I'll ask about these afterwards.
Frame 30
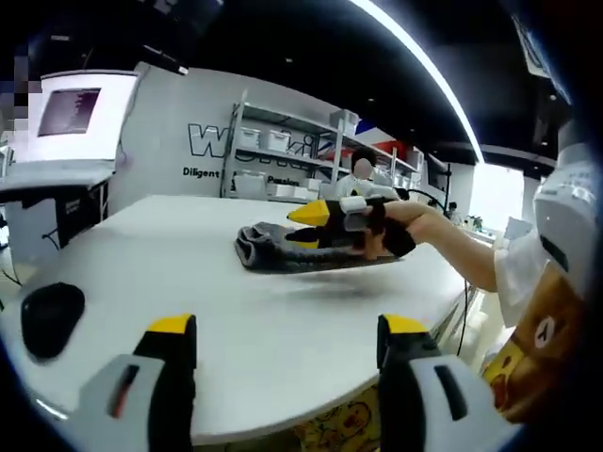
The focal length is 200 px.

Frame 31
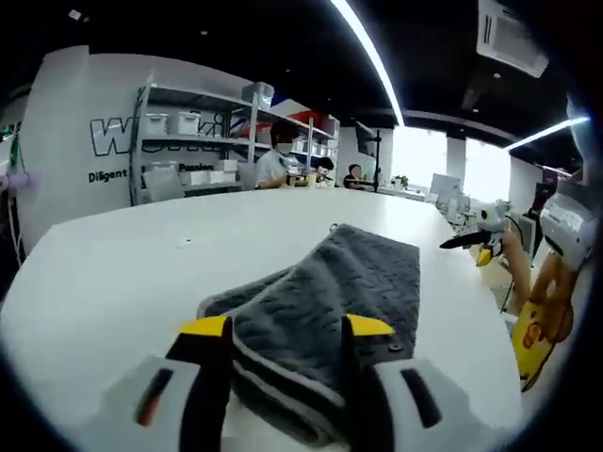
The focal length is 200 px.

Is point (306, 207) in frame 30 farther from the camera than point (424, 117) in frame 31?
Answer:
No
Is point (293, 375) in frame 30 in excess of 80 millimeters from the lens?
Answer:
Yes
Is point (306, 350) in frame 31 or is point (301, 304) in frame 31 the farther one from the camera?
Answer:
Point (301, 304) in frame 31
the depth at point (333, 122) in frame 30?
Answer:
2948 millimeters
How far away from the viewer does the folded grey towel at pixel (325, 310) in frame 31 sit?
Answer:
165 millimeters
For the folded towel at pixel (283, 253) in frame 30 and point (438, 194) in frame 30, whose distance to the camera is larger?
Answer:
Point (438, 194) in frame 30
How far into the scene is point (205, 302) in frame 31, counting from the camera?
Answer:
163 millimeters
